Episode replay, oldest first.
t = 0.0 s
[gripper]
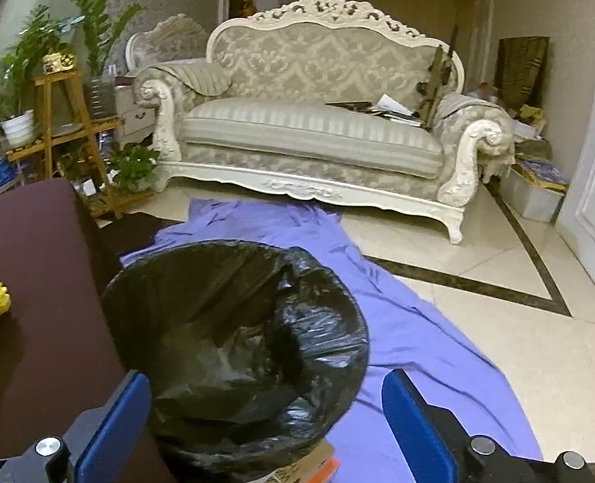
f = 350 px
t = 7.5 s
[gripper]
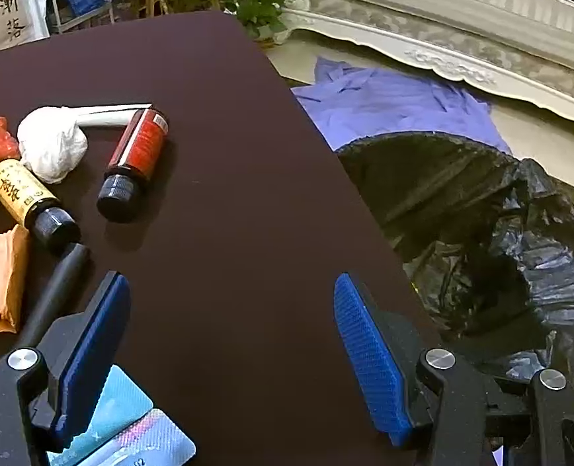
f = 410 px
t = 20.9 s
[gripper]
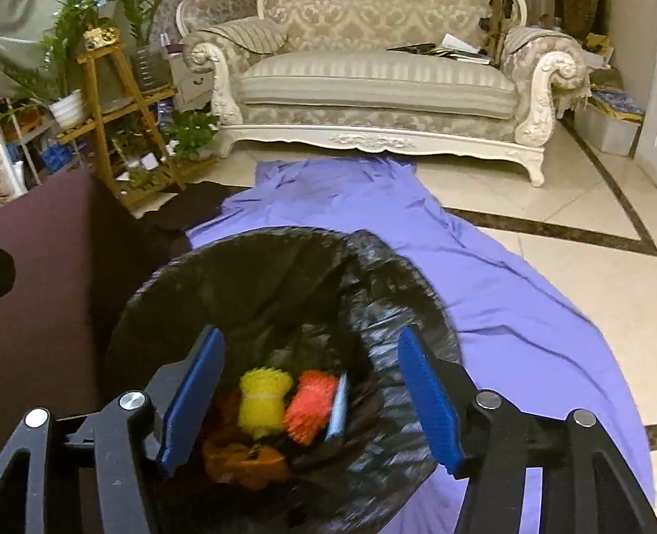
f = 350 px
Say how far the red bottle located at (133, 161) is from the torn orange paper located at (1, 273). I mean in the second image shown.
approx. 0.3 feet

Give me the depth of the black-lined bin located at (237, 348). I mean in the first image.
approx. 1.4 feet

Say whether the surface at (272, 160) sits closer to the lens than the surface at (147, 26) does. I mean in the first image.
yes

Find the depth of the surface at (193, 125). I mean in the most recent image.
approx. 4.6 feet

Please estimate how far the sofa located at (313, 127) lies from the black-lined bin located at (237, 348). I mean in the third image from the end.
approx. 4.1 feet

